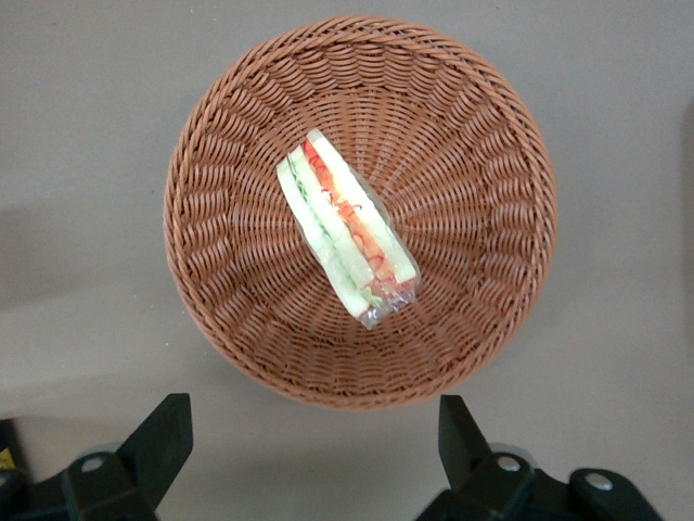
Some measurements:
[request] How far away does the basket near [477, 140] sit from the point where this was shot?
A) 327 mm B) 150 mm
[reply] A)
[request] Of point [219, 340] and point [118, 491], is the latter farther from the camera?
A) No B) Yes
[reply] A)
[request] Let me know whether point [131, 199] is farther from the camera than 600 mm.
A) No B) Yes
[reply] A)
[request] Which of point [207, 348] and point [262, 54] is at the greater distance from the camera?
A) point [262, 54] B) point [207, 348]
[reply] B)
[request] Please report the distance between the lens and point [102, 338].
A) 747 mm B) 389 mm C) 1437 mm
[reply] B)
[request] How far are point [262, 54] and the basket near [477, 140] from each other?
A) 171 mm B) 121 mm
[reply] A)
